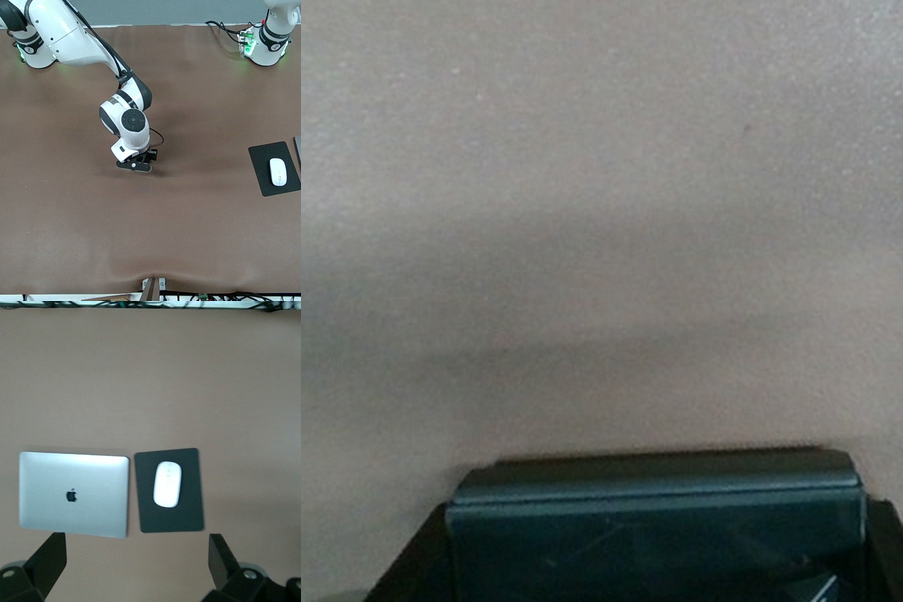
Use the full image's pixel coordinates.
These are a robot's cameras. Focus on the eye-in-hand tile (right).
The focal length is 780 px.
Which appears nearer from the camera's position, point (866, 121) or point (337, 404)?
point (866, 121)

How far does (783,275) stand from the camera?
0.472 feet

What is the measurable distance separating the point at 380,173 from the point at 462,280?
25mm

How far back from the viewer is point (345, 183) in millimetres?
150

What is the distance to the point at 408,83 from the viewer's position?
0.145 m

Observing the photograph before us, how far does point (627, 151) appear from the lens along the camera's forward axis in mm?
142

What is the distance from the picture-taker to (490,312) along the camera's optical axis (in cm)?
15.1

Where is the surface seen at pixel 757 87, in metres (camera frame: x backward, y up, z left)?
(-0.138, 0.039, -0.028)

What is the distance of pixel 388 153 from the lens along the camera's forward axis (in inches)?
5.82

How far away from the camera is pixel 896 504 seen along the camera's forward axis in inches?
5.86

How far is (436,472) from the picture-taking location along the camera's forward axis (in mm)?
158

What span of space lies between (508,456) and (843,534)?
6.4cm

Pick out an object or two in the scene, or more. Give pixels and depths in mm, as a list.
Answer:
- black phone (653, 552): 139 mm

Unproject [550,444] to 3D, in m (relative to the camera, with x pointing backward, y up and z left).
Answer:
(-0.154, -0.027, 0.009)

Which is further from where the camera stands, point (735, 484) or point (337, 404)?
point (337, 404)

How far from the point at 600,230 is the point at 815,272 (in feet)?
0.135

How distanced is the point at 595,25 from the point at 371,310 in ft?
0.221
